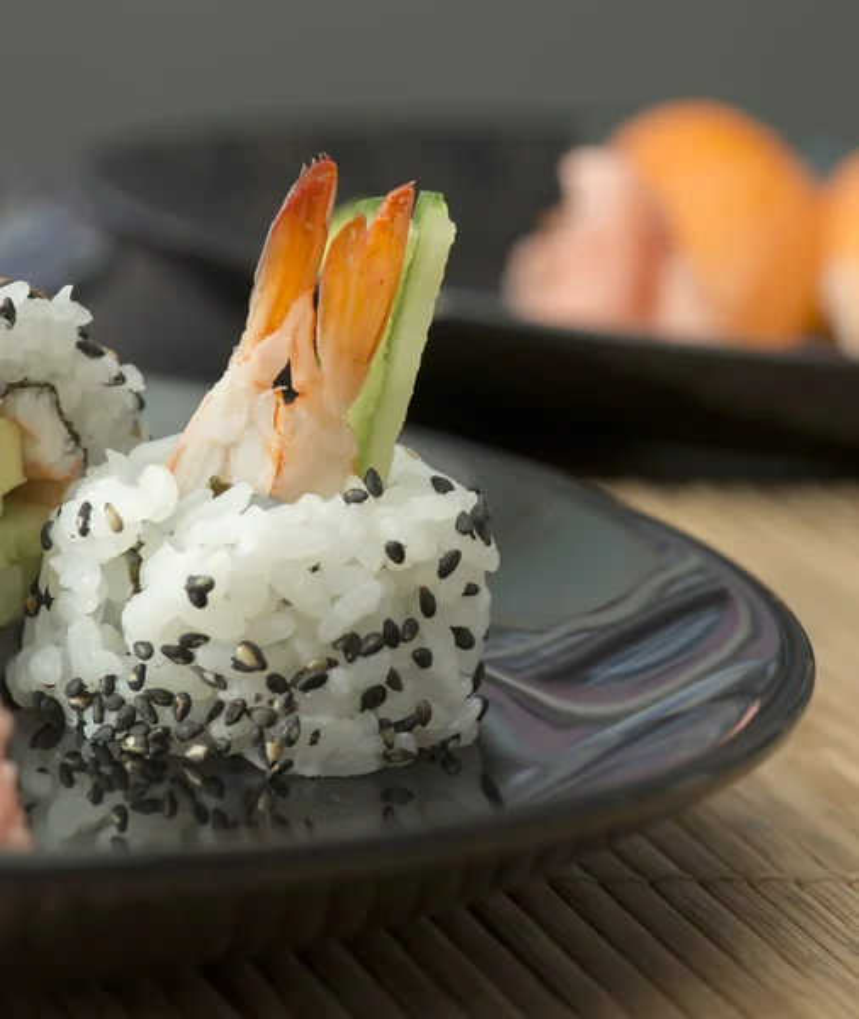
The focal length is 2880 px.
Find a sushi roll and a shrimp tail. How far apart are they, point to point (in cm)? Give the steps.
Sushi roll: at (282, 530), depth ≈ 29.0 cm
Shrimp tail: at (360, 294), depth ≈ 29.3 cm
Gap in the image plane ≈ 2.5 cm
Depth gap = 29.3 − 29.0 = 0.3 cm
Total distance = √(gap in the image plane² + depth gap²) = √(2.5² + 0.3²) = 2.5 cm
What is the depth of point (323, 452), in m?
0.297
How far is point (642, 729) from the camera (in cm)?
29.2
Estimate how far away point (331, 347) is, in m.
0.294
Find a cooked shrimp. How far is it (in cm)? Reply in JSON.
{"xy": [304, 342], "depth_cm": 29.4}
